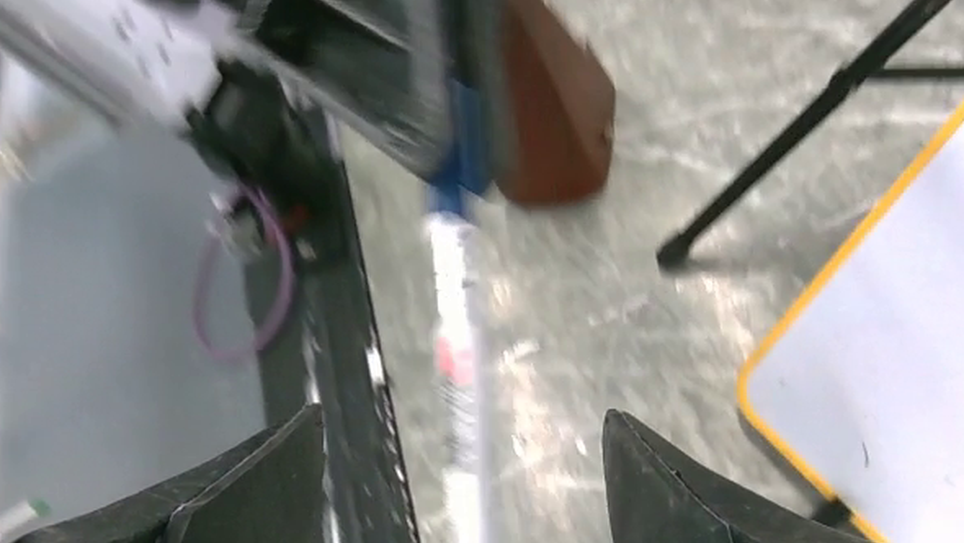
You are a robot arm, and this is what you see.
Is the yellow strip at (775, 440) lost if only the left half of the frame is kept? Yes.
Panning which way, left or right, would carry the whiteboard at (870, 386) out of view before it ever reaches the centre? Left.
